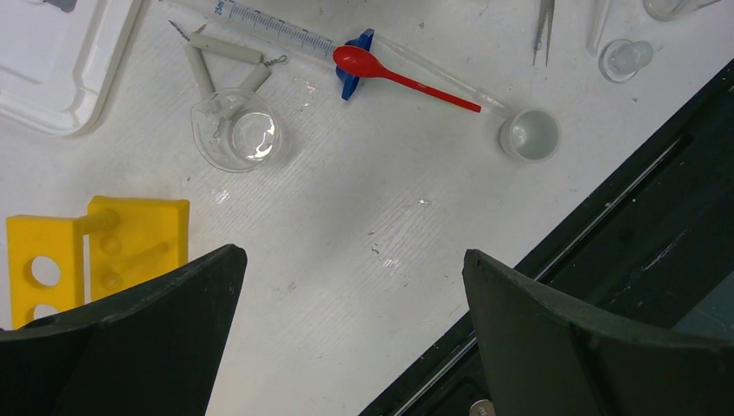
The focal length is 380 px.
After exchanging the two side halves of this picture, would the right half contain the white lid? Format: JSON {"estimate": "yes"}
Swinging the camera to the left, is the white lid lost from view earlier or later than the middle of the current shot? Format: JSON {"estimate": "later"}
